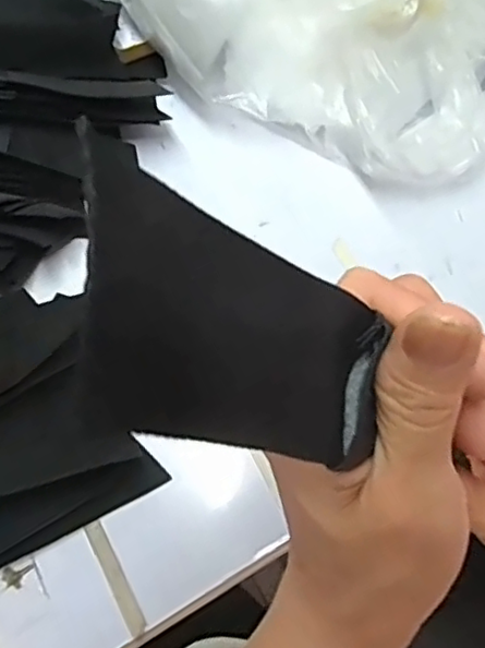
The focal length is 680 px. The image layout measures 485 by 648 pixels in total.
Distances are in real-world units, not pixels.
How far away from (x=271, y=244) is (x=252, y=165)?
64 millimetres

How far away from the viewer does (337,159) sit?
49.0cm

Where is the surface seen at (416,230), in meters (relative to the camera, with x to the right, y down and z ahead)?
(0.123, -0.069, 0.478)

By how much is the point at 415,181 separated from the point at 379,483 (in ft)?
1.134

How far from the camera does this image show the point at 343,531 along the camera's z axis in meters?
0.184

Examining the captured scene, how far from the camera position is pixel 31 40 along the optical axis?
0.438m

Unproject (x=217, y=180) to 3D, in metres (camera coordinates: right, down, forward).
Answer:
(-0.019, -0.107, 0.488)

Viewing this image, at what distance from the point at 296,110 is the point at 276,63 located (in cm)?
3.8

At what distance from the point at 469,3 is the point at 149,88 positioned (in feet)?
0.762

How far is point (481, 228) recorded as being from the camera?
1.580 feet

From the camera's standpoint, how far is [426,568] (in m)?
0.187

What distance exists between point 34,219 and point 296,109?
0.665 feet

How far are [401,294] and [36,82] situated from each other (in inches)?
13.50

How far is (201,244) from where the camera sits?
477 millimetres

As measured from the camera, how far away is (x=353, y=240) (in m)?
0.476

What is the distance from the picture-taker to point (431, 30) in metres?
0.443

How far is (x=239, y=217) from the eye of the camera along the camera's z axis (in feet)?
1.584

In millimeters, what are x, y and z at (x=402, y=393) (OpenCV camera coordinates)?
(38, 15, 170)
